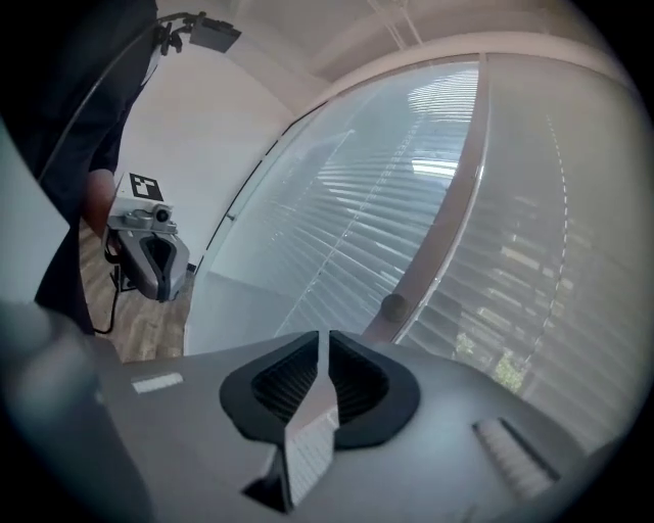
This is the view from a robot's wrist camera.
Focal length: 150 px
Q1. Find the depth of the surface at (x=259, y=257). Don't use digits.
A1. fifty-one centimetres

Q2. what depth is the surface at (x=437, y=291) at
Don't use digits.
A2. fifteen centimetres

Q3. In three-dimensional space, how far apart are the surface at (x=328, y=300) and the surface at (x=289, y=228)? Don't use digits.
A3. twenty-eight centimetres

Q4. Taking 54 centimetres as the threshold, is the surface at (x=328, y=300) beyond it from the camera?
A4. no

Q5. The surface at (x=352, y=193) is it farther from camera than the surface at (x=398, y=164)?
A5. yes

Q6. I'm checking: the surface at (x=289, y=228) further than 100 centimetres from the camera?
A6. no

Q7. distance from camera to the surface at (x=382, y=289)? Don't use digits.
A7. twenty-one centimetres

